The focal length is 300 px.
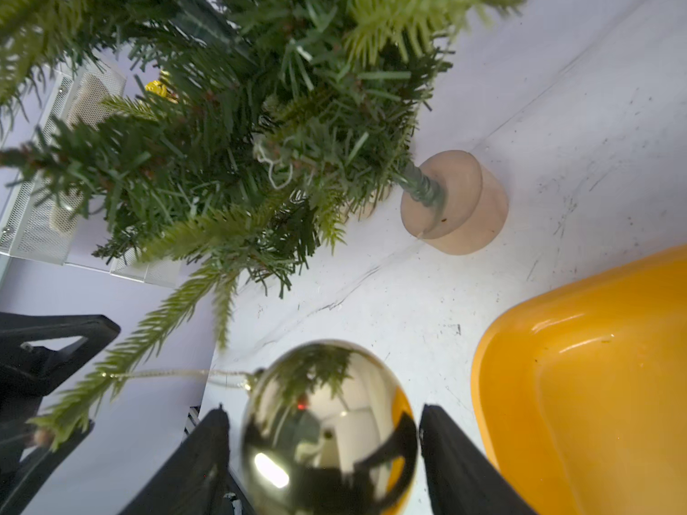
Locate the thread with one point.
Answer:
[175, 374]

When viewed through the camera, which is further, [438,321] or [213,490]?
[438,321]

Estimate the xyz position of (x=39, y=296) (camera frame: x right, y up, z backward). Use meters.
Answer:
(-0.539, -0.064, -0.500)

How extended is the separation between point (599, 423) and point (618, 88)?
0.217 m

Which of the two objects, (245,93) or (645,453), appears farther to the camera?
(645,453)

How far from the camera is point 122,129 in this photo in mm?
105

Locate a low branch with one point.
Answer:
[118,360]

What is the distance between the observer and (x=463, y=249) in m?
0.284

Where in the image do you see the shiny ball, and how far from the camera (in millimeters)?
(329,437), 76 millimeters

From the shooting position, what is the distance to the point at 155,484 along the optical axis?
64 mm

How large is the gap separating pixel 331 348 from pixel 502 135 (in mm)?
284

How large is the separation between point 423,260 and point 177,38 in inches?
10.43

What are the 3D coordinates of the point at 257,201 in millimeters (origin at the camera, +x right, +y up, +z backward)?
(-41, 25, -140)

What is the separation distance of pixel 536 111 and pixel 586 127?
4.5 centimetres

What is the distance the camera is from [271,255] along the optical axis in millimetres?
151

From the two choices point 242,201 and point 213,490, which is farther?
point 242,201

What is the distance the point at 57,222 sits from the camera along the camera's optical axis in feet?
1.407

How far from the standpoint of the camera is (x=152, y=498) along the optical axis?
0.201 feet

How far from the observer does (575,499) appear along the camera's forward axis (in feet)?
0.640

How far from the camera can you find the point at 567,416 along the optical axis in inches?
8.14
